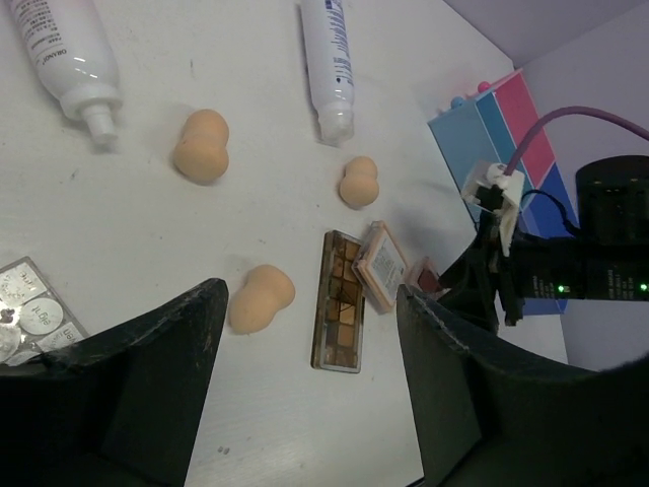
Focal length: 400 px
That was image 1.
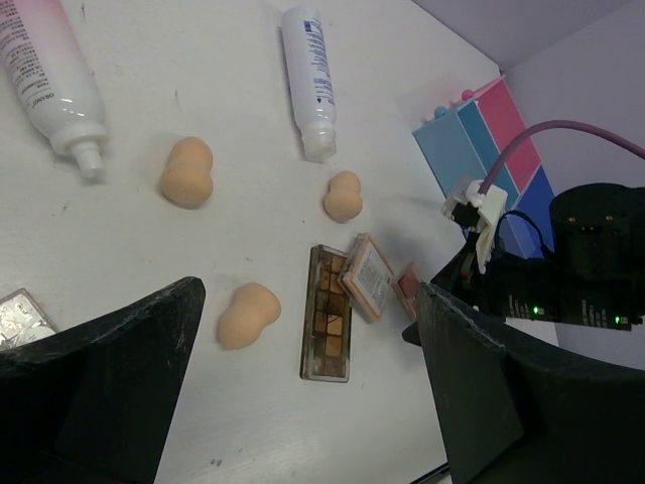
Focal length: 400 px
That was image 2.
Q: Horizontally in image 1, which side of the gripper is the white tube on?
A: Left.
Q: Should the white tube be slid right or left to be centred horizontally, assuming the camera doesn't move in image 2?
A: Right.
